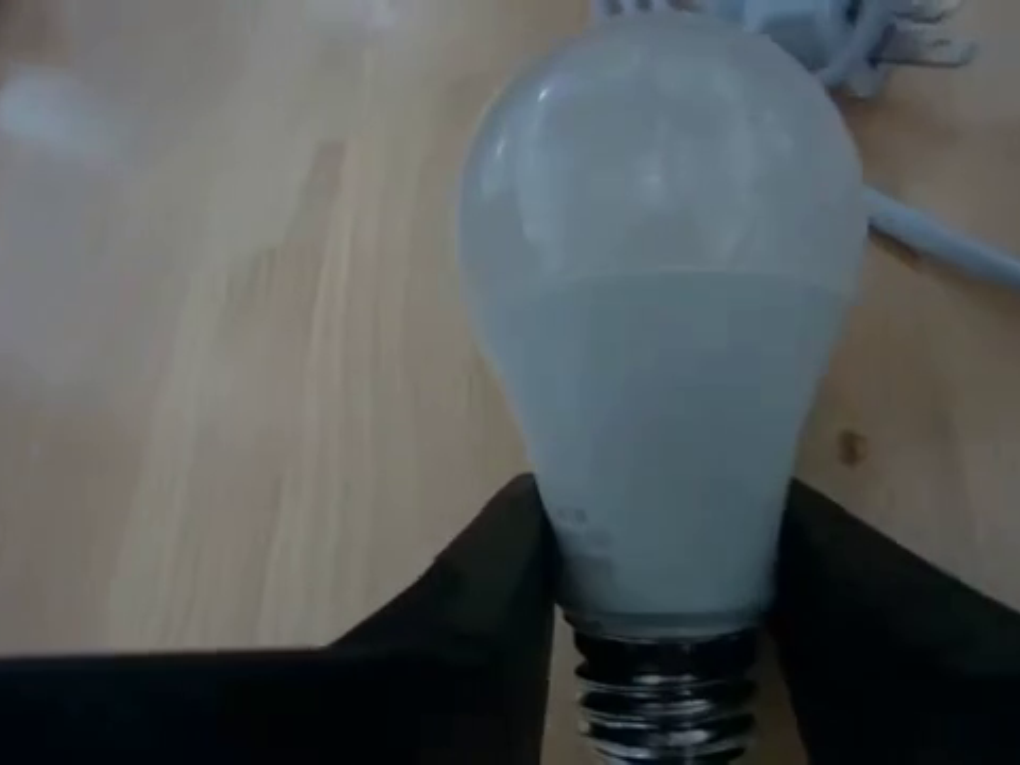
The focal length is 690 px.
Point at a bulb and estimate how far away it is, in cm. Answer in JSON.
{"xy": [664, 211], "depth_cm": 7.8}
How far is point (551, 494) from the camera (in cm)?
8.9
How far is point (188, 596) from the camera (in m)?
0.14
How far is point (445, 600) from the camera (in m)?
0.07
